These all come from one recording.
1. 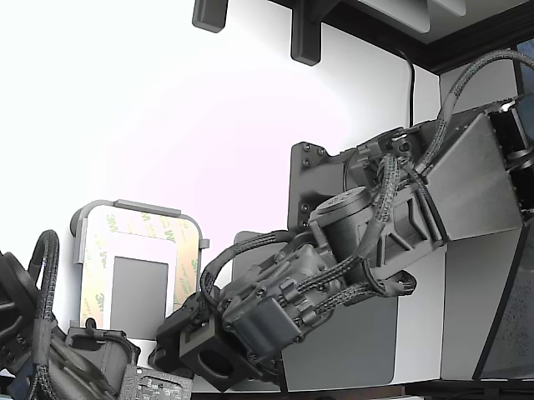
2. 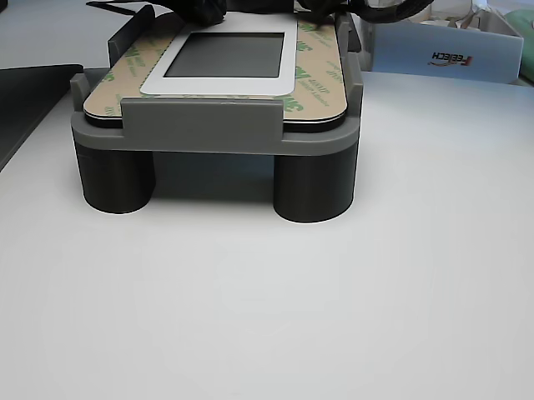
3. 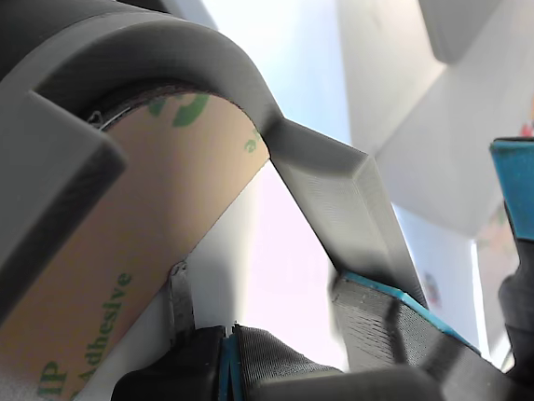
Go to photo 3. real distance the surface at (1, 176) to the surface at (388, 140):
282 mm
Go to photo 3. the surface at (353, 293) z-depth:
142 mm
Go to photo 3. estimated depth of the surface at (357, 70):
293 mm
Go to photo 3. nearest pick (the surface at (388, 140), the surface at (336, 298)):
the surface at (336, 298)
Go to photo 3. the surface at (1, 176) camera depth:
74 mm
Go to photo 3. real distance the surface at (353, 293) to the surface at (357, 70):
172 mm
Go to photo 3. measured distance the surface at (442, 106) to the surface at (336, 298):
220 mm
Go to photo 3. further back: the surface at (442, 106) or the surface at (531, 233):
the surface at (442, 106)
